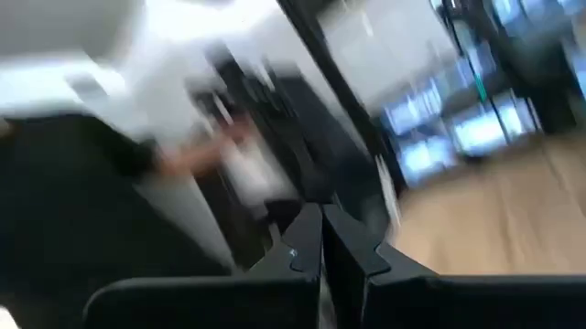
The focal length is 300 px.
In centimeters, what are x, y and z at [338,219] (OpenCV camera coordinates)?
(1.2, 1.6, 8.9)

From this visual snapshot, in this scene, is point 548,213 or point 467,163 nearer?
point 548,213

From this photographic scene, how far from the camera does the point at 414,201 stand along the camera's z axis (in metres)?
0.765

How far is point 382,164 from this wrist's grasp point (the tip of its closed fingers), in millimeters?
725

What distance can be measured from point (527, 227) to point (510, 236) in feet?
0.094

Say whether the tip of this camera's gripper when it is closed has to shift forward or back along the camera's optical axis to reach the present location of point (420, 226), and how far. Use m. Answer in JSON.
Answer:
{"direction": "forward", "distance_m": 0.530}

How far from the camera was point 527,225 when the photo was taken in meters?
0.455

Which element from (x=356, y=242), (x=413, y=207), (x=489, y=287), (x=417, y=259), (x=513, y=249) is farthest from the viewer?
(x=413, y=207)

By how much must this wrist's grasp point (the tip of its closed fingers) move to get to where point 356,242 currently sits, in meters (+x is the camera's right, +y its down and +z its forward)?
(0.004, 0.001, -0.035)

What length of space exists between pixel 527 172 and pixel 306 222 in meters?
0.672

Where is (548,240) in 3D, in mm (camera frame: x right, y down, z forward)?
(346, 104, 407)

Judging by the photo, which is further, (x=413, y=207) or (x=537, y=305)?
(x=413, y=207)

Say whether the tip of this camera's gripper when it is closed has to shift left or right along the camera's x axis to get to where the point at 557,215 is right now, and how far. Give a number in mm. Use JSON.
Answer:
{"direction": "right", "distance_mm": 375}

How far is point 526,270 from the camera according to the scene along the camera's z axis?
15.14 inches

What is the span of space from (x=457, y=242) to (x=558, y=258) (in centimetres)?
15.3

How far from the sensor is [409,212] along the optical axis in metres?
0.726

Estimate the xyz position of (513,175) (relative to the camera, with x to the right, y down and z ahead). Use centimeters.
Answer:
(43.9, 2.1, 60.4)

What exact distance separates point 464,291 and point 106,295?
1.69 inches

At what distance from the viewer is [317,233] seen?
7.9 cm

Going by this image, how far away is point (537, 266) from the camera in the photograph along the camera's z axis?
37.9 cm

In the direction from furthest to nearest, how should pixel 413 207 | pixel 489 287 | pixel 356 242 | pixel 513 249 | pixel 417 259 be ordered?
1. pixel 413 207
2. pixel 417 259
3. pixel 513 249
4. pixel 356 242
5. pixel 489 287

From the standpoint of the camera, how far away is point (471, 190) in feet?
2.135

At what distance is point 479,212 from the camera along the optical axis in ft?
1.837

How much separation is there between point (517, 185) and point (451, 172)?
0.208 metres

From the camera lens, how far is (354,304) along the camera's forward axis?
6.9 cm

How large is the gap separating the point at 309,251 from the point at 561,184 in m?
0.612

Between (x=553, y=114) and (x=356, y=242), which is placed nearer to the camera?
(x=356, y=242)
